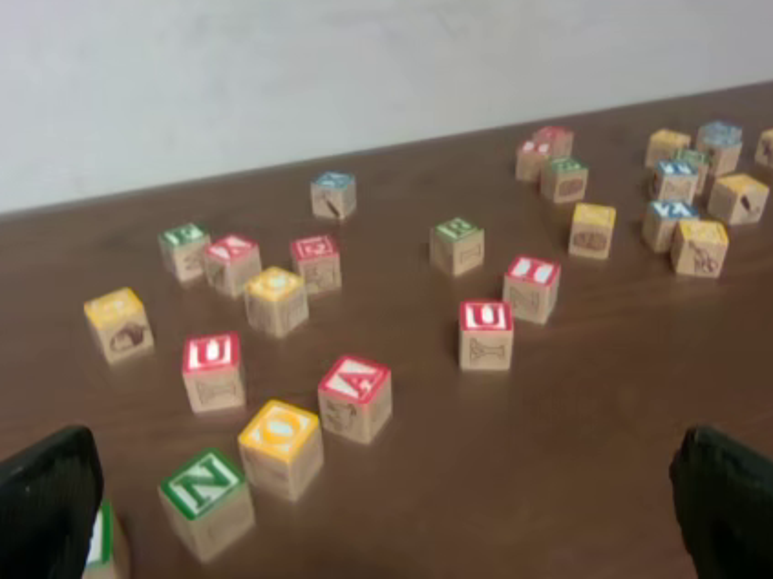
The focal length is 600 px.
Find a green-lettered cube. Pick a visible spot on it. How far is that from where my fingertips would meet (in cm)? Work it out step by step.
Where the fingertips would meet: at (375, 460), depth ≈ 9.5 cm
Green-lettered cube: at (203, 494), depth ≈ 25.3 cm
Forward = object depth - fingertip depth = 25.3 - 9.5 = 15.8 cm
Right of the fingertips ≈ -7.5 cm
Down from the fingertips ≈ 7.1 cm
Total distance = √(forward² + right² + down²) = √(15.8² + (-7.5)² + 7.1²) = 18.9 cm
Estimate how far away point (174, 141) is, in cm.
58.2
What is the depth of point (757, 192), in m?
0.48
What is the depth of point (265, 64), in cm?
57.8
